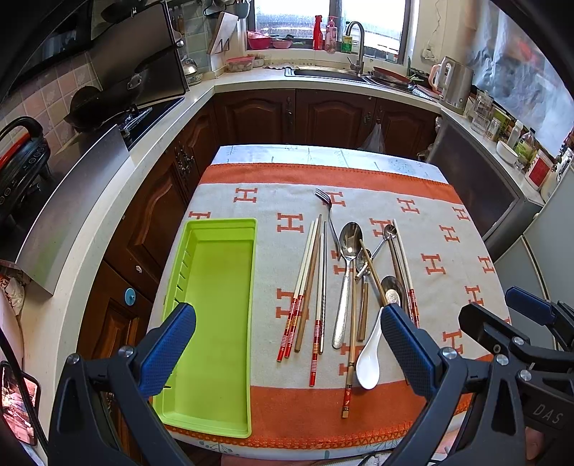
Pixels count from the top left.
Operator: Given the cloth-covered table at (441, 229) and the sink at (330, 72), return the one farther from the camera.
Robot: the sink
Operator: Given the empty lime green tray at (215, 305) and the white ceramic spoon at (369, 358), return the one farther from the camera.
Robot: the empty lime green tray
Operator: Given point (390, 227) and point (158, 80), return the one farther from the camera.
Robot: point (158, 80)
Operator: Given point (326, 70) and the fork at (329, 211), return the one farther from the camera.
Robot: point (326, 70)
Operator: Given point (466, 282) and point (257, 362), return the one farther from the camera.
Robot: point (466, 282)
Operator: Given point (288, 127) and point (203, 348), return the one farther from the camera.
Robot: point (288, 127)
